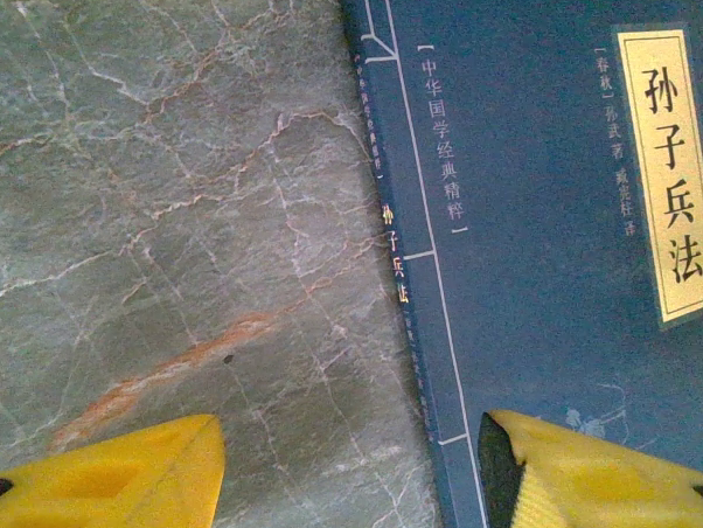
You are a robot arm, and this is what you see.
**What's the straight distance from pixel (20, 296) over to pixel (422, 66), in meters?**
0.105 meters

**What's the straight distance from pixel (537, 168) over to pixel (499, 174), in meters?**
0.013 meters

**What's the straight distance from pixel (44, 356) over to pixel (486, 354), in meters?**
0.103 meters

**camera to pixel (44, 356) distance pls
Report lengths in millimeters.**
93 millimeters

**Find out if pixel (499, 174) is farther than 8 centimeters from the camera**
yes

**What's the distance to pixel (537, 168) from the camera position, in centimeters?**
12.9 centimeters

